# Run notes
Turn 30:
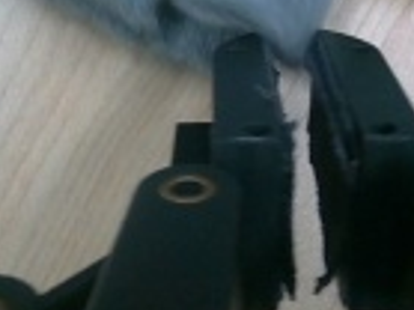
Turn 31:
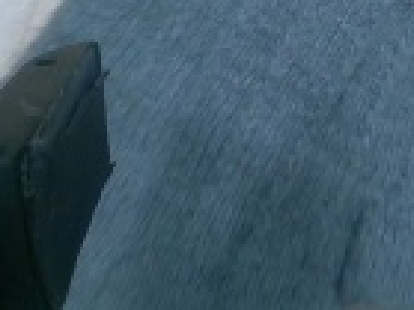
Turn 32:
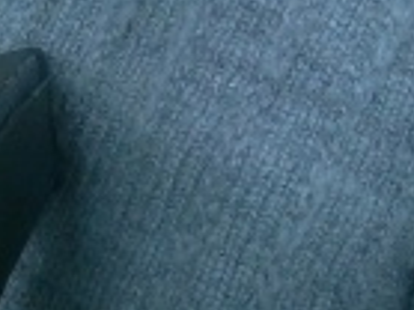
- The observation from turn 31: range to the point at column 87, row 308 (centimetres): 13.7
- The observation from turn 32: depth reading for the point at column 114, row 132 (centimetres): 9.6
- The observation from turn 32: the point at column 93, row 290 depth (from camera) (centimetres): 9.6
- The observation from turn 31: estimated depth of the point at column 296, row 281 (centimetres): 13.6
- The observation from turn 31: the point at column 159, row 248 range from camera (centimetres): 13.7
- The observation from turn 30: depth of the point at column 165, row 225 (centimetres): 7.0
